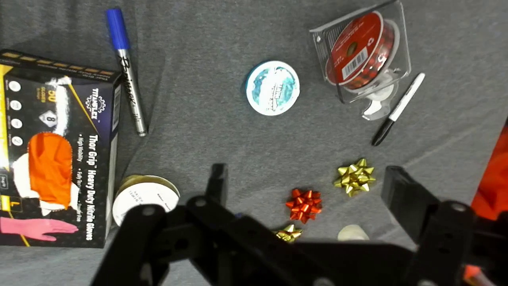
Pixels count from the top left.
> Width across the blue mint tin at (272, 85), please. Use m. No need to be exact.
Maybe 0.08 m.
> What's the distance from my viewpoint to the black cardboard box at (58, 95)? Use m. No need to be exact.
About 0.33 m.
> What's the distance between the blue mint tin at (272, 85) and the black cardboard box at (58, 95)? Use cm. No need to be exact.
About 26 cm.
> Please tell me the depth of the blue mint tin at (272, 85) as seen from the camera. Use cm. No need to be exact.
I'd estimate 42 cm.
